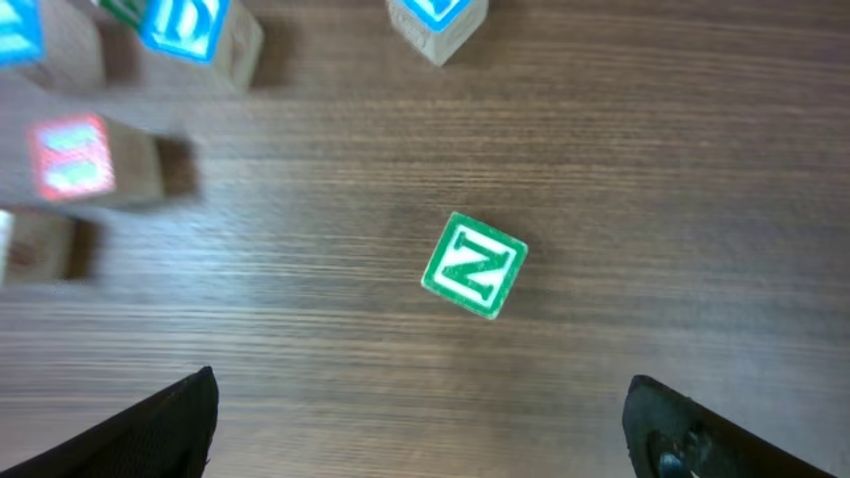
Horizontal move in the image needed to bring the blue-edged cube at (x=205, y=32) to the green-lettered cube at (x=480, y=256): right.
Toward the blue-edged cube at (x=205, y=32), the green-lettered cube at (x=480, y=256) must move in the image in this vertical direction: up.
